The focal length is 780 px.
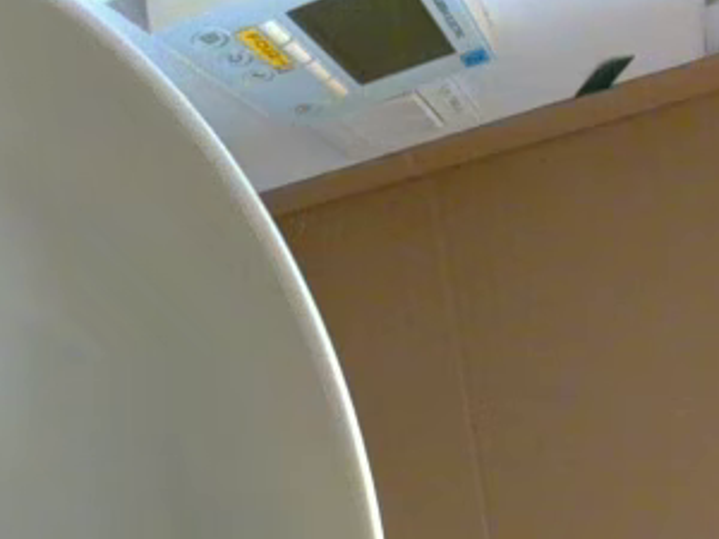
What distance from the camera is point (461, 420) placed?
51.0 cm

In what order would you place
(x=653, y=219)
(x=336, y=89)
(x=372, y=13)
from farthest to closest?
1. (x=653, y=219)
2. (x=336, y=89)
3. (x=372, y=13)

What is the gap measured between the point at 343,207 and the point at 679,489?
296mm

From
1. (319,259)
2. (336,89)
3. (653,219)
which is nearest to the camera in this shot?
(336,89)

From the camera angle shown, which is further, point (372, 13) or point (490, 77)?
point (490, 77)

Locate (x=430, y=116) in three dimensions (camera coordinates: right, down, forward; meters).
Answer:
(0.044, -0.094, 0.488)

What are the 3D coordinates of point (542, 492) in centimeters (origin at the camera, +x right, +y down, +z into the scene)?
(11.6, 14.1, 48.1)

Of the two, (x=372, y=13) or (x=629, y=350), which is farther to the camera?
(x=629, y=350)

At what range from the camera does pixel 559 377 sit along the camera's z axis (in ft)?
1.621

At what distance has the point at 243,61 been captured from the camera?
0.385 m

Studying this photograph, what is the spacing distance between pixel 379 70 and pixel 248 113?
81mm

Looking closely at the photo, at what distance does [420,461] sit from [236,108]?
0.254 metres

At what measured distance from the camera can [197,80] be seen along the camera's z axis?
402 millimetres

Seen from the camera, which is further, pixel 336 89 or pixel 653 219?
pixel 653 219

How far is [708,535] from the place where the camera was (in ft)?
1.447

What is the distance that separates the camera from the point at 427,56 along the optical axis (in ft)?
1.361

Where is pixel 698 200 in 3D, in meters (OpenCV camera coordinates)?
(0.213, -0.043, 0.487)

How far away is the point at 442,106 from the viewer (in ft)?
1.567

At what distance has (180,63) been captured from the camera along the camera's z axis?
15.05 inches

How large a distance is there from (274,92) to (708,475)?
0.334m

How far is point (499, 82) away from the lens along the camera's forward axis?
0.476 metres

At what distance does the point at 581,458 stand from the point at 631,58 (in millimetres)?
248

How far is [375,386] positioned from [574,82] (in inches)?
9.39
